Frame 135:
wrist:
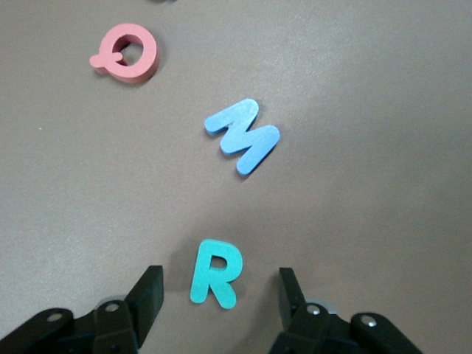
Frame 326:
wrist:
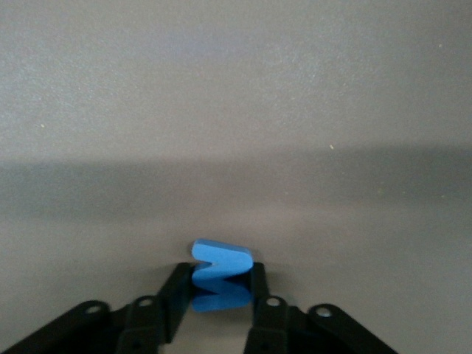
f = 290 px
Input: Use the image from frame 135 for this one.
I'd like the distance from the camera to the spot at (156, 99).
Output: 6.6 inches
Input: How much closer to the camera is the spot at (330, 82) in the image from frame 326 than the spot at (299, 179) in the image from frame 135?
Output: 0.9 inches
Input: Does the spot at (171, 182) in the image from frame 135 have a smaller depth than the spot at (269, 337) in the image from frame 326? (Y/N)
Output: N
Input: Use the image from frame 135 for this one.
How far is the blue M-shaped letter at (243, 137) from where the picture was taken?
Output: 6.2 inches
